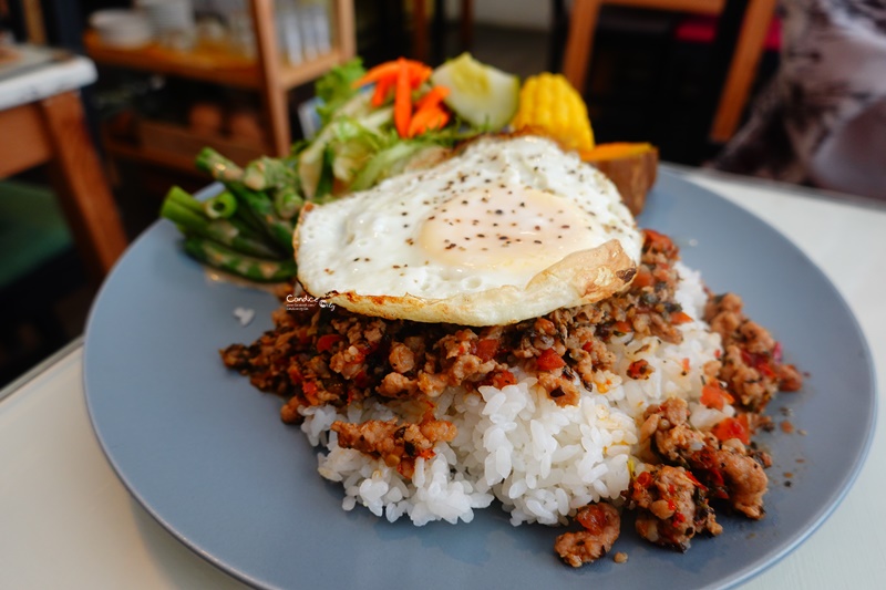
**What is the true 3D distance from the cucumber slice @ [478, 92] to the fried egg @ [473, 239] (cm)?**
approx. 12.8 cm

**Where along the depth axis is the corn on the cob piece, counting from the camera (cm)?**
approx. 32.3 cm

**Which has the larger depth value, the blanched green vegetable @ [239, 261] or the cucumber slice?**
the cucumber slice

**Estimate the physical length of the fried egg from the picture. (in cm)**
approx. 10.6 cm

